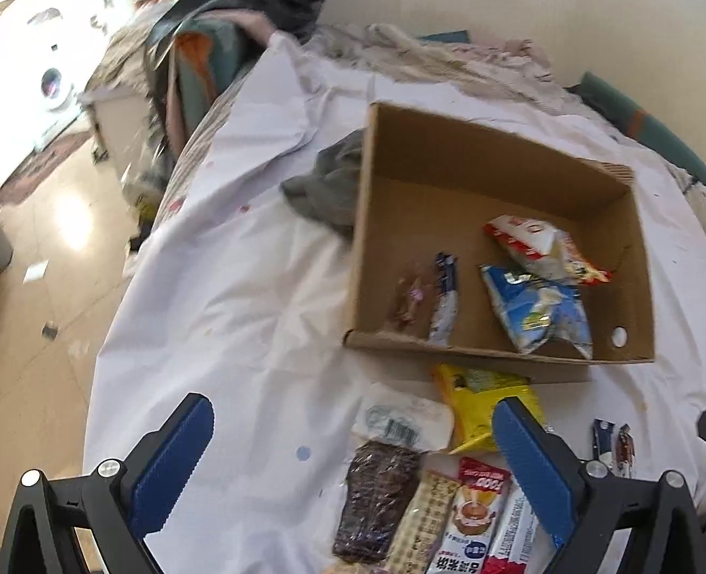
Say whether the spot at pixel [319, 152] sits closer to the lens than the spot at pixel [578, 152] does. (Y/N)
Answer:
Y.
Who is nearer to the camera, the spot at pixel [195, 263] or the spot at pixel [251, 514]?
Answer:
spot at pixel [251, 514]
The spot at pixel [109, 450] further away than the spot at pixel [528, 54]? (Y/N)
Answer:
N.
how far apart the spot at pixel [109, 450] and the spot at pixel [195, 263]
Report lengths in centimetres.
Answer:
19.9
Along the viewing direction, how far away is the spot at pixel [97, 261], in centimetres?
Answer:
88.6
